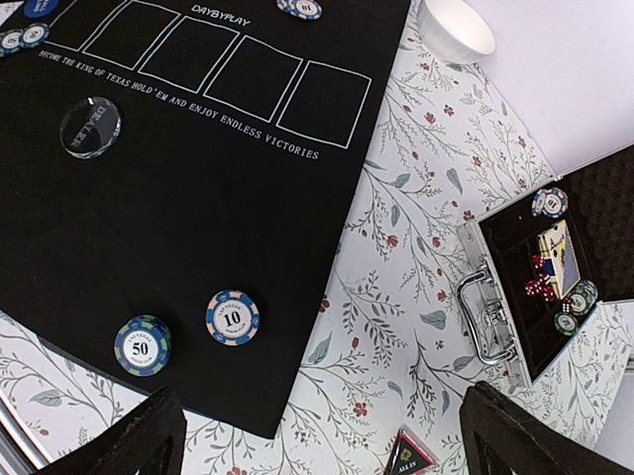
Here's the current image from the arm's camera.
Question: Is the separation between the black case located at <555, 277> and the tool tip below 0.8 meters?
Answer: yes

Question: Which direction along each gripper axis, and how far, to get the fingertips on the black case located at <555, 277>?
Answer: right 0.301 meters; down 0.112 meters; forward 0.234 meters

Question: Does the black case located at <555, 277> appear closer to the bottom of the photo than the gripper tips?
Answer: no

